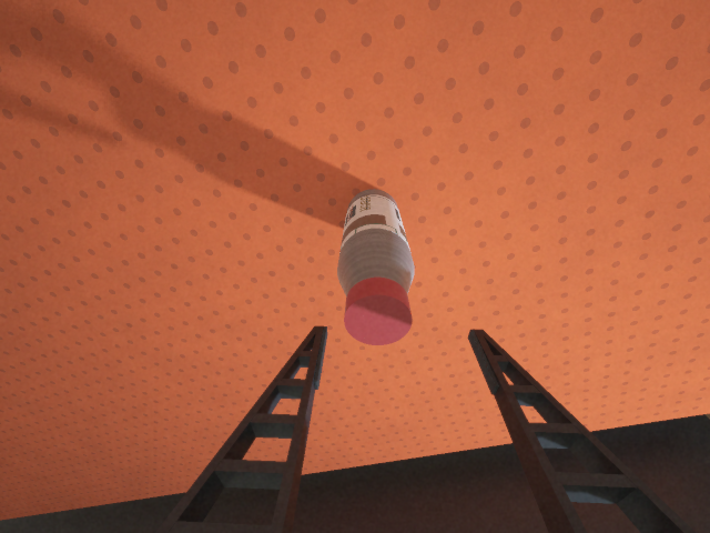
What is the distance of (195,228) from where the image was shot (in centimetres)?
24.1

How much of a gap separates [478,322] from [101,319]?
416 millimetres

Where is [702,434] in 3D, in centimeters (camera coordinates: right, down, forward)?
(51.7, 25.0, 40.4)

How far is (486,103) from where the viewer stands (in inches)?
7.21

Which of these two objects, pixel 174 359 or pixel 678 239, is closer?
pixel 678 239

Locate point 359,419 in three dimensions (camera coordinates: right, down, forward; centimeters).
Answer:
(0.7, 22.1, 39.4)

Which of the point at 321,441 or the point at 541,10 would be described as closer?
the point at 541,10

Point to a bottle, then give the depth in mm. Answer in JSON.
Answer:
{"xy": [375, 270], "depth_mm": 128}

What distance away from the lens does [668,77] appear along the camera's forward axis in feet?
0.565

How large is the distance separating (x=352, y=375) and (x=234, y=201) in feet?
0.800

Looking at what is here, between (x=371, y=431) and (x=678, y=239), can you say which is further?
(x=371, y=431)

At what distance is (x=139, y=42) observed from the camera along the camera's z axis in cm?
17.3

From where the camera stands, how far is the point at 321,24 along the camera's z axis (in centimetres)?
16.5

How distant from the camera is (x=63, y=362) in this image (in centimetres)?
34.9

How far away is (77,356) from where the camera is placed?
1.123ft

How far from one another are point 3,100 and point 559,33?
37.4 centimetres

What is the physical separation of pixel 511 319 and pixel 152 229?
35.8cm

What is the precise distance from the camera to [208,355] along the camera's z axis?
33.2cm
